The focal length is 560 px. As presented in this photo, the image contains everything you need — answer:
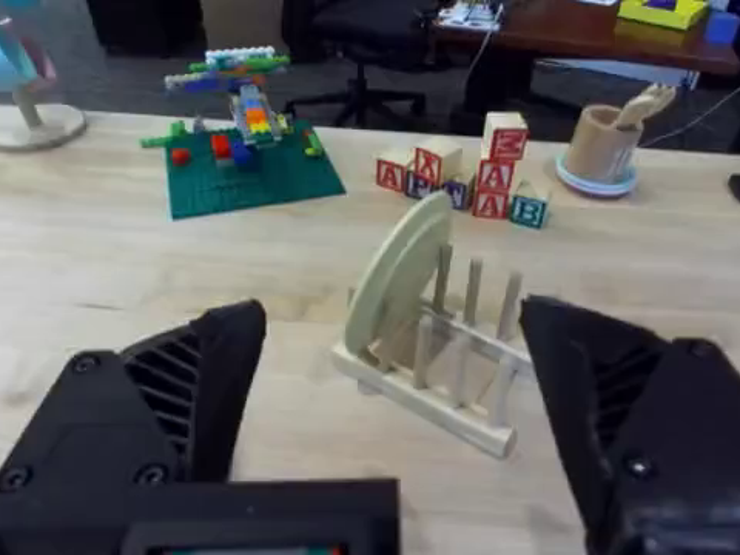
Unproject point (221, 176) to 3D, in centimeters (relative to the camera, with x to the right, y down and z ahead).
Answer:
(-14.6, -10.0, 55.9)

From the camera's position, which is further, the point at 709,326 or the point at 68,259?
the point at 68,259

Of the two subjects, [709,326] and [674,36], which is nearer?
[709,326]

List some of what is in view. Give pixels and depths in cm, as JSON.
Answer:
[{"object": "cream plate", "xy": [404, 270], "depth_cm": 32.4}]

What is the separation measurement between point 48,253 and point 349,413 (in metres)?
0.29

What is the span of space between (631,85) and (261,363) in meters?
3.01

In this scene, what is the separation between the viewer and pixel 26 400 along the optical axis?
360mm

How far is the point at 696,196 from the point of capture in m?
0.55

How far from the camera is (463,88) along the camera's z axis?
279.7cm

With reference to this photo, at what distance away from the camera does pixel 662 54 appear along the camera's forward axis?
1192 millimetres

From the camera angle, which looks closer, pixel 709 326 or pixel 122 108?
pixel 709 326

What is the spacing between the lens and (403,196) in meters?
0.54

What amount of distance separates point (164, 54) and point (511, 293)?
10.704 ft

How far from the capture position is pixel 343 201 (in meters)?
0.54

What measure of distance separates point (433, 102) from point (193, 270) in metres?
2.40

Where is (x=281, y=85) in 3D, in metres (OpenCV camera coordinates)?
(-0.452, -0.983, 2.887)

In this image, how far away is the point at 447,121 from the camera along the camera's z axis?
2.52 m

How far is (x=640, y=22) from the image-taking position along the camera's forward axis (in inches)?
52.71
